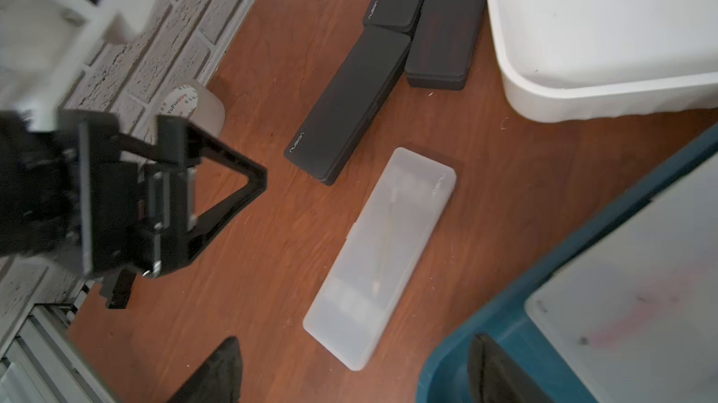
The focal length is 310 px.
Right now, the black case at (332,130) is 28.9 centimetres from the gripper tips.
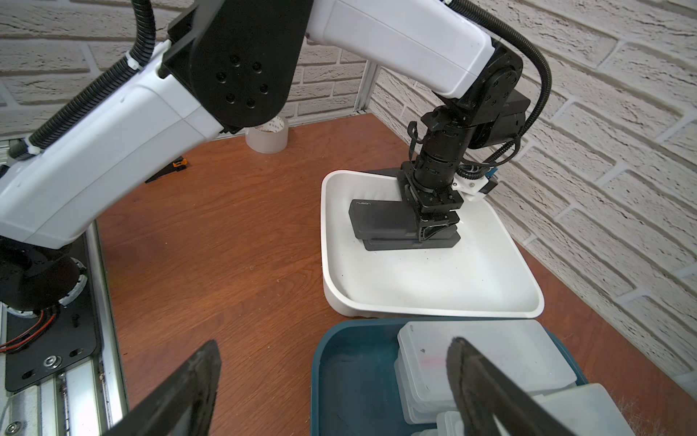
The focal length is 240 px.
Right now, the white storage box at (473,279) is 44.1 centimetres from the gripper tips.
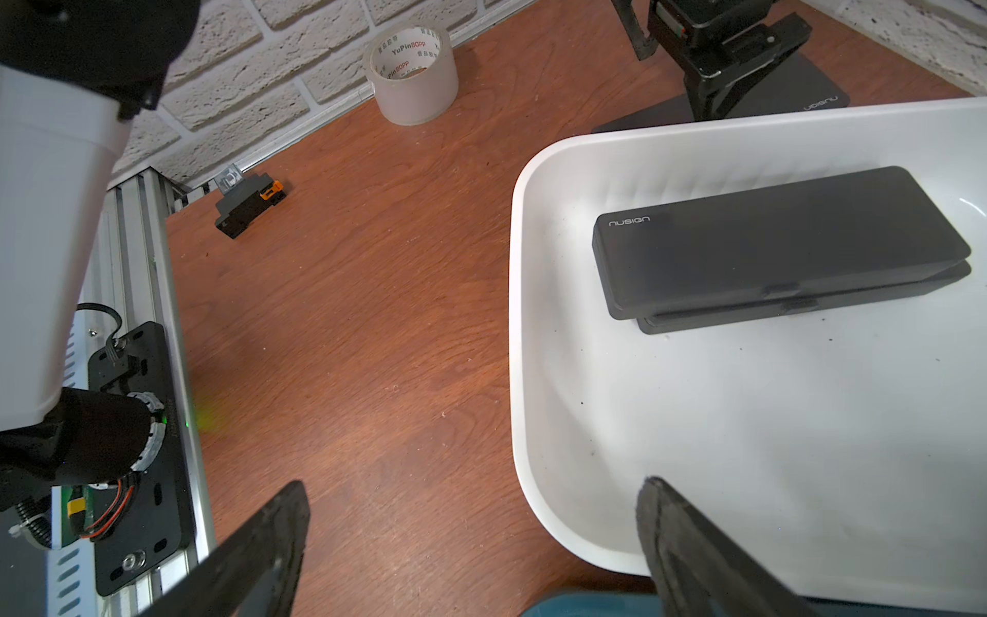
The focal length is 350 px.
Right now, the white tray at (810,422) is 25.0 centimetres from the gripper tips.
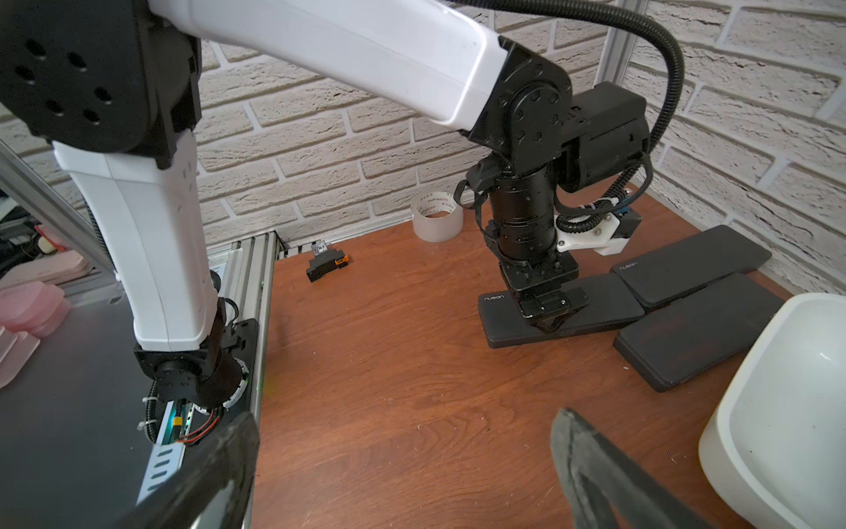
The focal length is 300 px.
Right now, the black case at (712,324) is 44.5 centimetres from the gripper tips.
